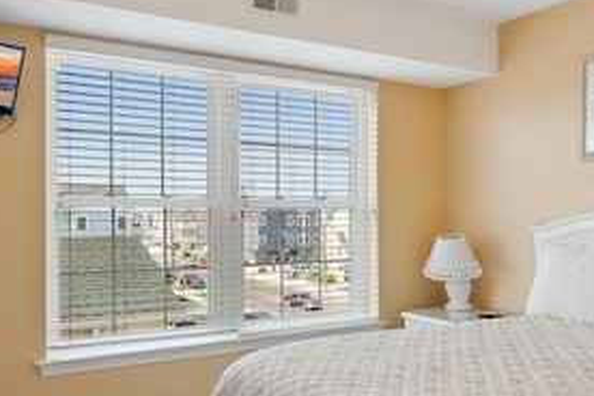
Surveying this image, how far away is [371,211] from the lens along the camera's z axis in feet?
12.6

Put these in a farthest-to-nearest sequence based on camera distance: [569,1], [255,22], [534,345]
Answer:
[569,1] → [255,22] → [534,345]

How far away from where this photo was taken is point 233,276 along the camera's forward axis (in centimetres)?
330

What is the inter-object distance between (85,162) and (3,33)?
71 centimetres

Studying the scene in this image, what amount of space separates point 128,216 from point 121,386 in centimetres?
87

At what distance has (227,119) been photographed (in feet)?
10.7

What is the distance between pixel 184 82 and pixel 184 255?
3.14ft

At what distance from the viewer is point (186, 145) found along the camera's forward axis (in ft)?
10.4

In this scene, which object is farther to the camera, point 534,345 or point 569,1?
point 569,1

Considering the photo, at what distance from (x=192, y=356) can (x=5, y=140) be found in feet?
4.78

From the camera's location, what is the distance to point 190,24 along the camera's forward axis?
2.68m

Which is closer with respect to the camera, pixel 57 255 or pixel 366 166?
pixel 57 255

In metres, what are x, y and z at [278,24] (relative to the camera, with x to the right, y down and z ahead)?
(-0.11, -0.87, 2.89)

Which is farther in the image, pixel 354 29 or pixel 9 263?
pixel 354 29

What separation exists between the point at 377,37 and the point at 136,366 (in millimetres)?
2190

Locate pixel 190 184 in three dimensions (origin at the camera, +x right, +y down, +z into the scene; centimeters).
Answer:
(-61, -8, 317)

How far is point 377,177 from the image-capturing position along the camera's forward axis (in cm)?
382

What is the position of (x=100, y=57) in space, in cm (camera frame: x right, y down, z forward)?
(-102, -72, 287)

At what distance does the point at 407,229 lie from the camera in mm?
3953

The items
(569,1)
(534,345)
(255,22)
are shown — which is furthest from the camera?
(569,1)

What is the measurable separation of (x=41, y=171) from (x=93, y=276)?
604 millimetres

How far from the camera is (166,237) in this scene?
312 cm

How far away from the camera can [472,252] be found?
12.5ft
